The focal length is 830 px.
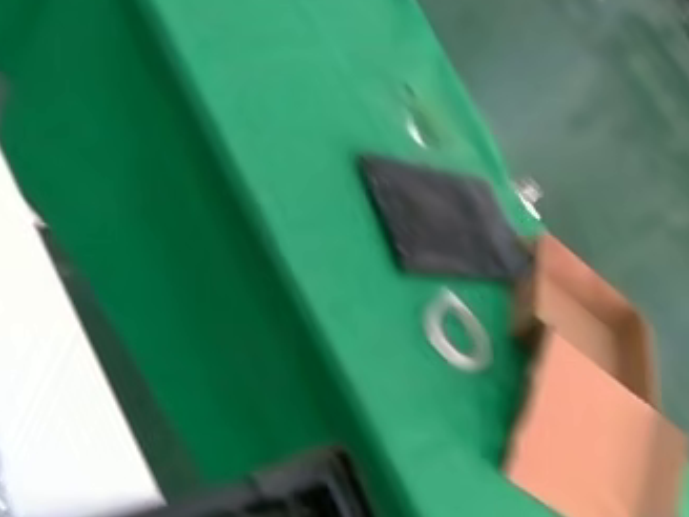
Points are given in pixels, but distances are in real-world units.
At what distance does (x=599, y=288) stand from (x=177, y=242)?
642 mm

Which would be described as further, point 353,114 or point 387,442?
point 353,114

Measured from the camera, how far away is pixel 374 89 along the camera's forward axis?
120.0 centimetres

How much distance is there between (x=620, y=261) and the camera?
3.541 meters

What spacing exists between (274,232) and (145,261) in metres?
0.216

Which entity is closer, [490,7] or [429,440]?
[429,440]

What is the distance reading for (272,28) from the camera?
1.105m

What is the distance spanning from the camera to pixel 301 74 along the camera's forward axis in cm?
109.4

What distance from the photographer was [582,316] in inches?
49.00

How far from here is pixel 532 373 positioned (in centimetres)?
101.0

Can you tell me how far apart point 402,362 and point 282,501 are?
440 mm

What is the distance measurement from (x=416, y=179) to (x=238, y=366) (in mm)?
368

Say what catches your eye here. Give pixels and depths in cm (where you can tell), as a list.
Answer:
- small open carton [585, 396]: 105.2 cm
- white tape ring [456, 331]

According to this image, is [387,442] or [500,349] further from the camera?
[500,349]

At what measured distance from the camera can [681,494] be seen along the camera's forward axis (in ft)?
3.590

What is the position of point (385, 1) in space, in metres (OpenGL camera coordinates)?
(0.064, 0.417, -1.364)

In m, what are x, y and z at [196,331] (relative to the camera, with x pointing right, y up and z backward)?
(-0.179, -0.088, -0.984)

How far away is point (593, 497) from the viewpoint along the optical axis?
1.015 metres
